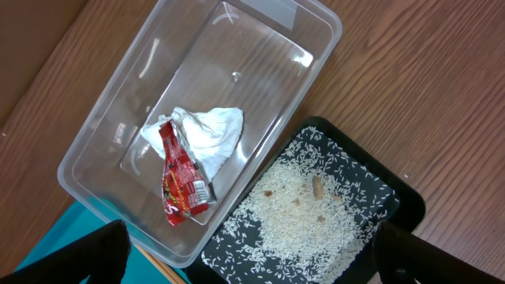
How far must the end effector move forward until its tips are level with the crumpled white tissue @ (210, 129)? Report lengths in mm. Format: JSON -> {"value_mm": 249}
gripper has to go right for the shallow black tray @ (406, 196)? Format: JSON -> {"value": true}
Is the crinkled red snack wrapper @ (181, 177) left or right of the robot hand? Format: JSON -> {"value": "left"}
Quick one: depth of the crinkled red snack wrapper @ (181, 177)? Report lengths in mm. Format: JSON -> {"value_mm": 338}
find the forward offset of the shallow black tray @ (406, 196) from the fingertips along the tool axis
Report lengths in mm. Format: JSON -> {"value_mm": 196}
Is the crumpled white tissue @ (210, 129) on the gripper's right or left side? Format: JSON -> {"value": "left"}
